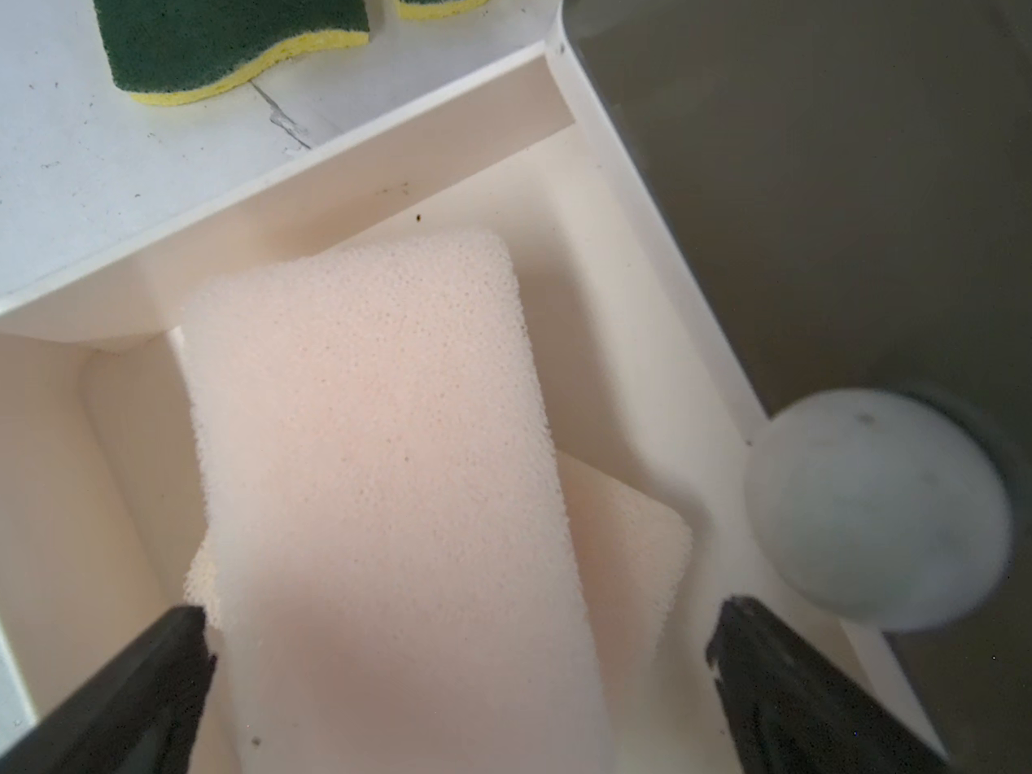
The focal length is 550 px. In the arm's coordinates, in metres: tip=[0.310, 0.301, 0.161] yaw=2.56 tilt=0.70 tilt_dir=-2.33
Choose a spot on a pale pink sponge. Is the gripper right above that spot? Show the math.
Pale pink sponge: pixel (411, 654)
Going straight down, the gripper lands at: (452, 611)
Offset right in the image ≈ -0.007 m
Offset up in the image ≈ -0.007 m
Image right, in the arm's axes = (cos(yaw), sin(yaw)) = (cos(2.56), sin(2.56)) = (-0.836, 0.549)
Image up, in the arm's axes = (-sin(yaw), cos(yaw)) = (-0.549, -0.836)
Move = offset right · image right + offset up · image up = -0.007 · (-0.836, 0.549) + (-0.007) · (-0.549, -0.836) = (0.010, 0.002) m
Goal = tip + move = (0.310, 0.301) + (0.010, 0.002) = (0.320, 0.303) m
Length of the move = √(0.010² + 0.002²) = 0.010 m
Lined up (within 0.02 m)? 0.010 < 0.02, so yes
